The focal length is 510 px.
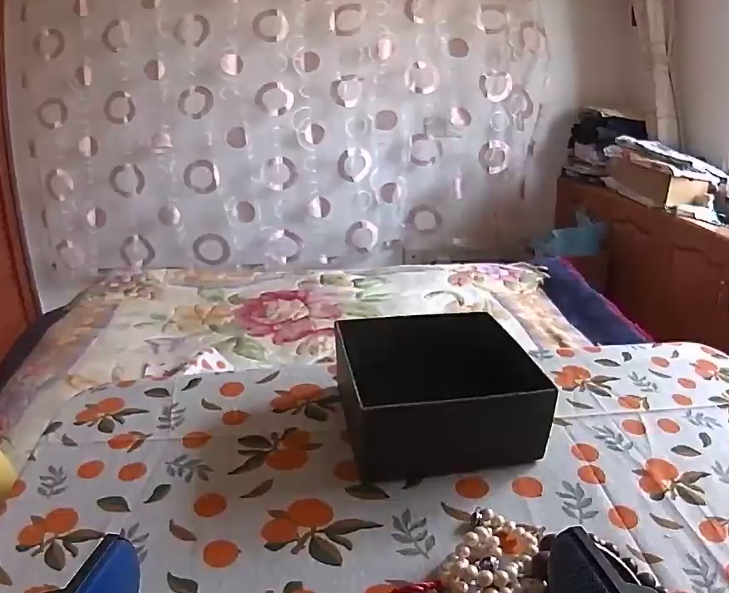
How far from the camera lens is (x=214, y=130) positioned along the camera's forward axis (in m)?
1.98

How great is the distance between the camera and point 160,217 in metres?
2.06

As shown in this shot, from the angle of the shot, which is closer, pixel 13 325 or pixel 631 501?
pixel 631 501

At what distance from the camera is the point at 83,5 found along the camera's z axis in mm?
1670

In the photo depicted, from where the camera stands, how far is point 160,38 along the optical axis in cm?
180.3

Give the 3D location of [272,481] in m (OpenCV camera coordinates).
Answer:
(-0.058, 0.115, 0.302)

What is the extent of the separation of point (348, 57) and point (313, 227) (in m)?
0.76

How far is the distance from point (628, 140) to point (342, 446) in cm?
190.4

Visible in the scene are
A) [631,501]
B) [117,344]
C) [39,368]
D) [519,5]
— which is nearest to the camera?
[631,501]

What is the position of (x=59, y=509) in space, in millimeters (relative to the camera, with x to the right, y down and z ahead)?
(-199, 130, 267)

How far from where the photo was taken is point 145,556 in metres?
0.24

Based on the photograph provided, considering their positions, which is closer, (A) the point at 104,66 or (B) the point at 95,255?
(A) the point at 104,66

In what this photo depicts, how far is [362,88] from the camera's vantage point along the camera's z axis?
79.80 inches

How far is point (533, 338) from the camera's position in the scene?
1.12 m

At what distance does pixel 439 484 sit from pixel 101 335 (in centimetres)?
97.2

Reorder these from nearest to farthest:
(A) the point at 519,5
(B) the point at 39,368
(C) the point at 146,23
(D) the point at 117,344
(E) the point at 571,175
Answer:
(B) the point at 39,368
(D) the point at 117,344
(C) the point at 146,23
(A) the point at 519,5
(E) the point at 571,175

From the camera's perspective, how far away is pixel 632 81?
208.2 centimetres

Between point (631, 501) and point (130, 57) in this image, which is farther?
point (130, 57)

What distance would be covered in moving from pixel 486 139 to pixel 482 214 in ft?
1.14

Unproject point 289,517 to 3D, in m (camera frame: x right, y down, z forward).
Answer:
(-0.043, 0.127, 0.273)

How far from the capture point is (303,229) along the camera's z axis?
2.19 metres

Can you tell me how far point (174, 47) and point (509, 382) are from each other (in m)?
2.03

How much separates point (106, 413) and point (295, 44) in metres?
1.92
